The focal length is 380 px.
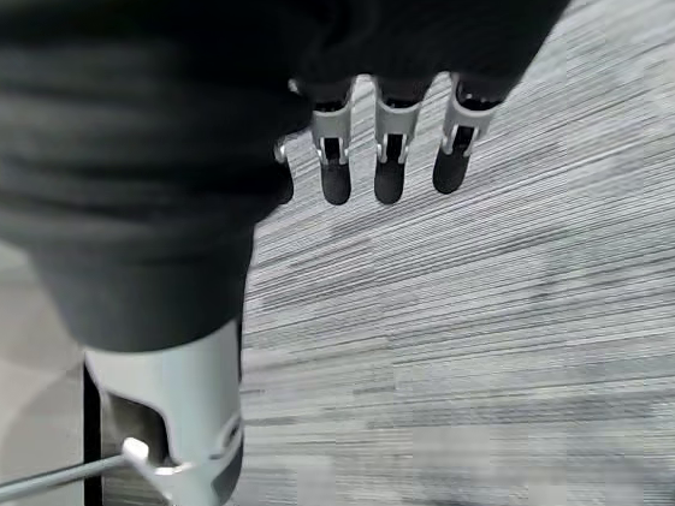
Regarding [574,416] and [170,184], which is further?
[574,416]

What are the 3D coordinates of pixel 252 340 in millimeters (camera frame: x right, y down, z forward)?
(-198, 206, 865)

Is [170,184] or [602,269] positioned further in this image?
[602,269]

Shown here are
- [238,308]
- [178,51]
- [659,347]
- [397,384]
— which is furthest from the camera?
[397,384]

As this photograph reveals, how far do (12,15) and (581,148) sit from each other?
67.8 centimetres

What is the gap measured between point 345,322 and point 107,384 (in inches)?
27.23

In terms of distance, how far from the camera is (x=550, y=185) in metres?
0.595

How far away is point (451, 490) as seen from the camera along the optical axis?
582 mm

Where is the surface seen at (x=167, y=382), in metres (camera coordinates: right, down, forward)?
(-0.029, 0.023, 0.063)

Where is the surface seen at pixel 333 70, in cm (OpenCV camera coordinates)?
(-0.1, -3.5, 7.5)

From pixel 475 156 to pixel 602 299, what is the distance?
0.951ft

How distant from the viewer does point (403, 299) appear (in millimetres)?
689

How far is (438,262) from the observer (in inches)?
26.28

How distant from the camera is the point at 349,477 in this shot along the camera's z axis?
673 mm

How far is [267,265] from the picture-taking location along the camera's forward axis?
2.910 feet

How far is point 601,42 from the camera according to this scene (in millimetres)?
593

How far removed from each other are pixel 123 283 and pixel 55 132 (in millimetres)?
22

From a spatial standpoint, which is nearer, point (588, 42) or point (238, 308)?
point (238, 308)

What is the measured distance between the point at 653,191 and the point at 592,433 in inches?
12.92

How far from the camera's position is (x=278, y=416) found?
0.784 meters

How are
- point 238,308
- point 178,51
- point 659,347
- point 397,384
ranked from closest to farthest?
point 178,51
point 238,308
point 659,347
point 397,384

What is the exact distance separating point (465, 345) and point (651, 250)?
0.271 m

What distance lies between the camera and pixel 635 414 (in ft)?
1.611
